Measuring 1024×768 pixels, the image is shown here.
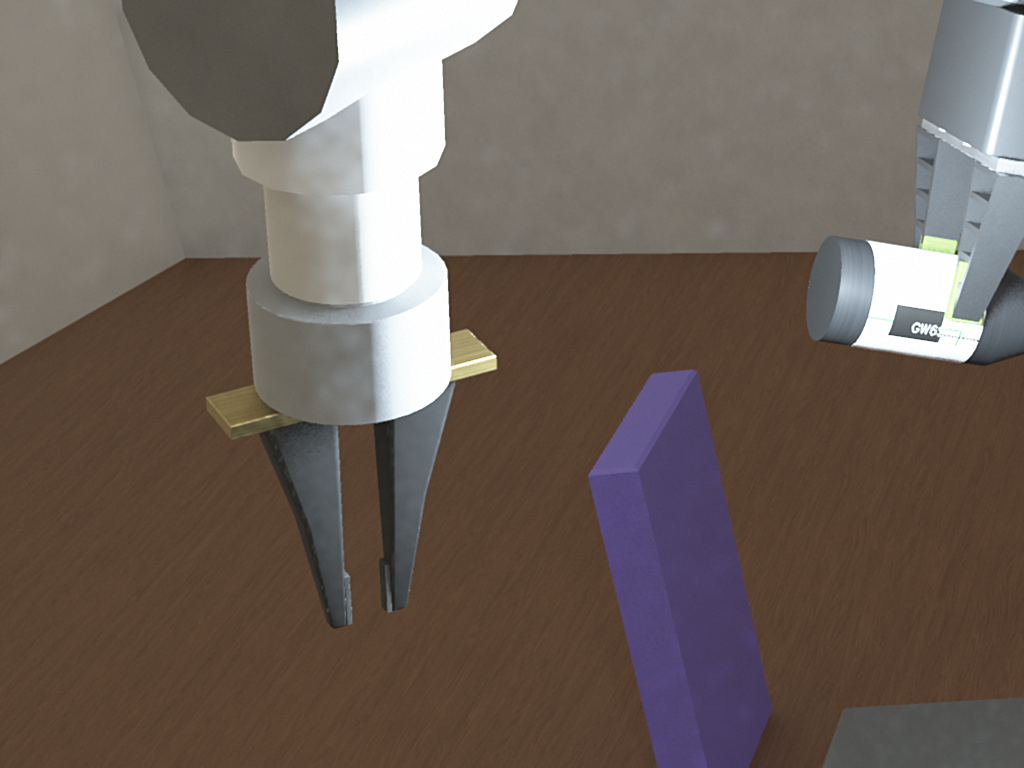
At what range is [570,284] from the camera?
14.393 ft

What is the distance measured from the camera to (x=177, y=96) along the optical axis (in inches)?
34.68

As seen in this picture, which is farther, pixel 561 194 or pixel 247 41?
pixel 561 194

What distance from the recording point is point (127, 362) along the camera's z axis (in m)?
4.546

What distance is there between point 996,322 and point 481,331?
314.7 centimetres

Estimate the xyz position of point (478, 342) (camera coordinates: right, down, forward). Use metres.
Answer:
(-0.012, -0.015, 0.984)

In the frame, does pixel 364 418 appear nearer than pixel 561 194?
Yes

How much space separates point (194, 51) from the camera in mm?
867

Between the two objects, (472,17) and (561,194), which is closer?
(472,17)

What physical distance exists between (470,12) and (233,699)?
94.01 inches

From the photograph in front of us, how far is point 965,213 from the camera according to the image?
1.114 metres

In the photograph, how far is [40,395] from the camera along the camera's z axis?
4.486 meters

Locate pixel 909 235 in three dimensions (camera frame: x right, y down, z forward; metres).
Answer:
(0.614, -0.229, 4.143)

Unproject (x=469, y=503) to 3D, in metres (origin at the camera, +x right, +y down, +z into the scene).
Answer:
(-0.057, 0.161, 3.605)

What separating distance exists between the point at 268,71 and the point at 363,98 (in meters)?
0.038

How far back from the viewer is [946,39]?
1.148 m

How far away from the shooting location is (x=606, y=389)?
153.21 inches

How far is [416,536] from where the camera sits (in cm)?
100.4

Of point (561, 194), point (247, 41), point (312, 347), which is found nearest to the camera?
point (247, 41)

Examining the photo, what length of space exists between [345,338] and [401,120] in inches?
3.18

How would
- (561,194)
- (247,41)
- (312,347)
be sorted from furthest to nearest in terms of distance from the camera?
(561,194) → (312,347) → (247,41)

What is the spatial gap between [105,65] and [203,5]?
162.12 inches

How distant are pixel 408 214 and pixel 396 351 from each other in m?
0.047
